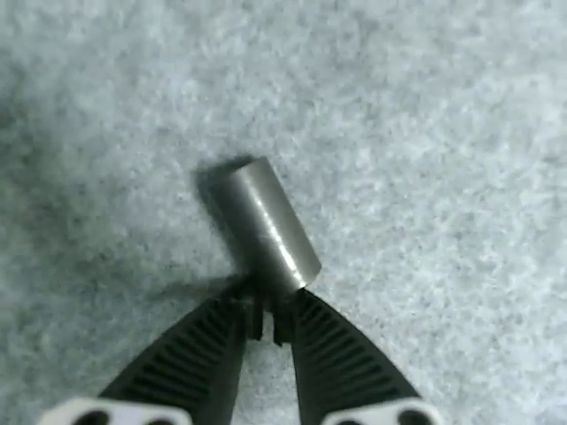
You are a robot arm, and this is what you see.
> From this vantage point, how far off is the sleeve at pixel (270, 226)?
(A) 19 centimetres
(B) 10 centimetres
(B)
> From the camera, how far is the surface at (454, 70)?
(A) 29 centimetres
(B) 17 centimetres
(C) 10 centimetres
(C)
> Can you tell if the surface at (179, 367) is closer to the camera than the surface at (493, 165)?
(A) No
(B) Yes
(B)
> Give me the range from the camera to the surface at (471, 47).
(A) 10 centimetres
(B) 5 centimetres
(A)
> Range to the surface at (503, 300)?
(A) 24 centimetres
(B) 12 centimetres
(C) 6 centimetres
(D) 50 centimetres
(B)
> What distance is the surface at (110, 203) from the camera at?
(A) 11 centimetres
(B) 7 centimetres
(A)
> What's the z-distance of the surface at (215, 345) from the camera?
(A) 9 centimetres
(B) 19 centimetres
(A)
